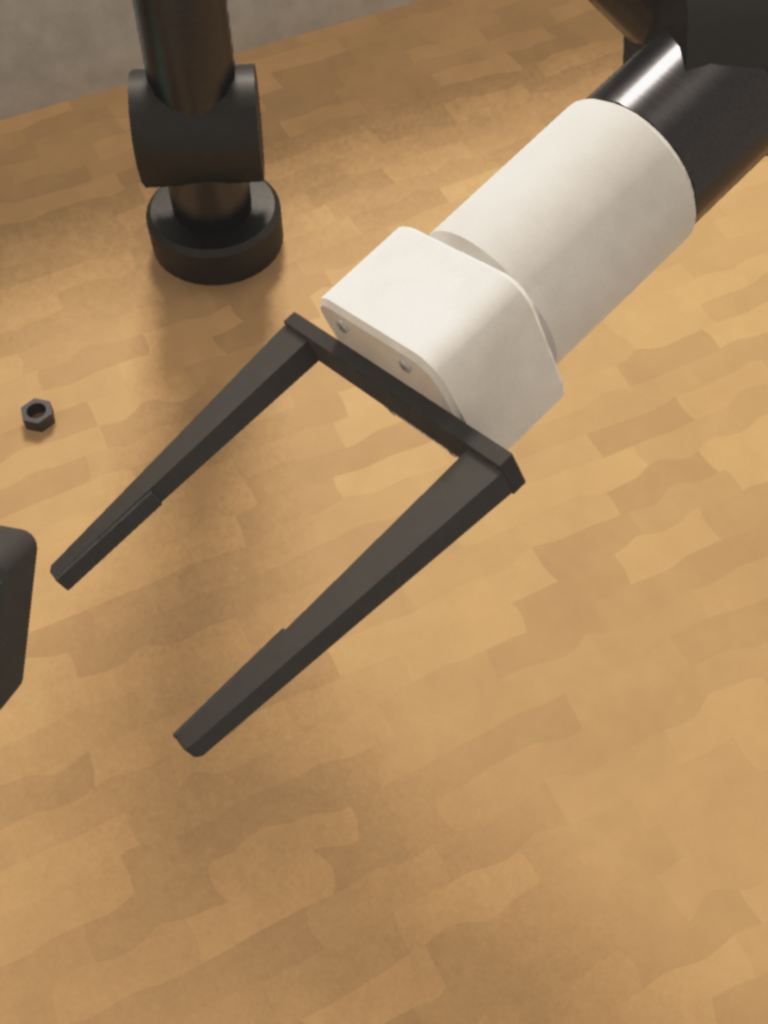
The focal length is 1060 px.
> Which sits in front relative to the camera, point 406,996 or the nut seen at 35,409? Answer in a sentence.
Depth-wise, of point 406,996 and the nut seen at 35,409, the nearer is point 406,996.
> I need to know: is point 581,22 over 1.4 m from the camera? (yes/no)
No.
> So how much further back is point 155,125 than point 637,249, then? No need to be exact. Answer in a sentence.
Point 155,125 sits deeper in the scene than point 637,249, by 0.34 m.
